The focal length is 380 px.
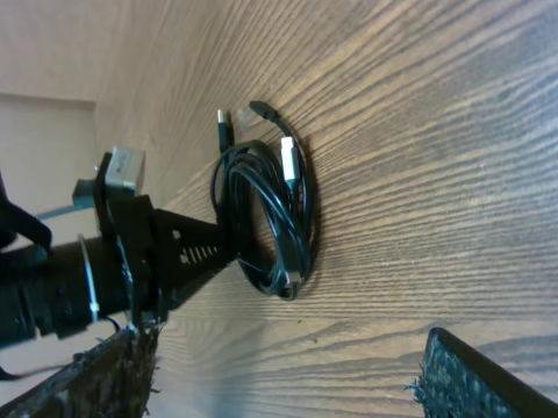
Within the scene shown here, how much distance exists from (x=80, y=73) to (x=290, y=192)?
0.777 metres

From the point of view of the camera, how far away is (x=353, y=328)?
9.22 inches

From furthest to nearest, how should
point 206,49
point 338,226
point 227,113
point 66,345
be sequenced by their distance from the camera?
point 66,345 > point 206,49 > point 227,113 > point 338,226

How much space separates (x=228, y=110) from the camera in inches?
13.75

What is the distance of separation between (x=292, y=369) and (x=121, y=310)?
13.7 centimetres

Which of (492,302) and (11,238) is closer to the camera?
(492,302)

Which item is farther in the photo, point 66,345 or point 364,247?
point 66,345

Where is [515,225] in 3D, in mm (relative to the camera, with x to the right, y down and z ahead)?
(96, 7, 148)

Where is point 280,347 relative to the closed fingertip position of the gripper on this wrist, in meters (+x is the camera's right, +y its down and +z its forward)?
(-0.002, 0.081, 0.218)

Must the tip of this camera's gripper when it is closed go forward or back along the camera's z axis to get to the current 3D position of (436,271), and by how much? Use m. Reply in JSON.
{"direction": "forward", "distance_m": 0.086}

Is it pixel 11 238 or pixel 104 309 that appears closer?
pixel 11 238

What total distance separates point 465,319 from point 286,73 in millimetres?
195

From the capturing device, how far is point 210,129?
38.6 cm

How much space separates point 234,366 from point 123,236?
0.695ft

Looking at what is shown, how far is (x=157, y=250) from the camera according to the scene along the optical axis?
26.7 cm

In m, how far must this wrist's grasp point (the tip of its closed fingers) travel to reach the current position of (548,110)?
0.125

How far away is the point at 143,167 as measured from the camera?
32.0 cm

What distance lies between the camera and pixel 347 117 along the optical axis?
22.2 cm

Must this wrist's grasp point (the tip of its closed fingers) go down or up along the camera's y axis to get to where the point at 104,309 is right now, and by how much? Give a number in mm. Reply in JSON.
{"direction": "down", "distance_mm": 33}

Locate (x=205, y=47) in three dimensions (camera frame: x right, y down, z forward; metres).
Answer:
(-0.074, -0.163, 0.380)

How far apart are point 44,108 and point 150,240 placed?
0.888 metres

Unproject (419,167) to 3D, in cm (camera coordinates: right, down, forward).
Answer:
(6.9, -2.0, 18.3)

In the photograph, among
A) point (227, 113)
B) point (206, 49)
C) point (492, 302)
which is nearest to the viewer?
point (492, 302)

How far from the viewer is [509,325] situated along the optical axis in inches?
6.04

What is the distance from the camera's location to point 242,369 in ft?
1.244

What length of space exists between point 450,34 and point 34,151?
100.6 cm

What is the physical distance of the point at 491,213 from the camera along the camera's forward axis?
15.5 cm
